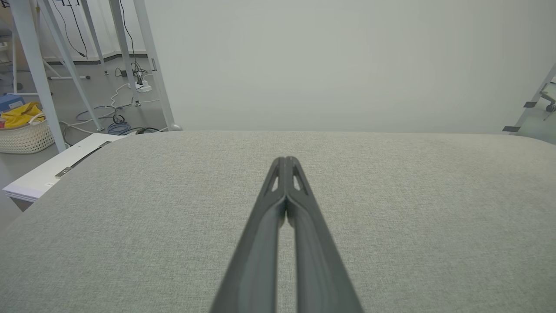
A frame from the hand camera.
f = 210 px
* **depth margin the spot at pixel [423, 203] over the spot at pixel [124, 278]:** 3.1 in
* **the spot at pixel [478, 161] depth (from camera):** 14.6 in
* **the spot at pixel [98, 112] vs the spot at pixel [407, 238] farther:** the spot at pixel [98, 112]
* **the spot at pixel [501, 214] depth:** 10.5 in
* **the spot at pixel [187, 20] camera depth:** 21.4 in
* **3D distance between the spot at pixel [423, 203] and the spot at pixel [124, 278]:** 14.4 in
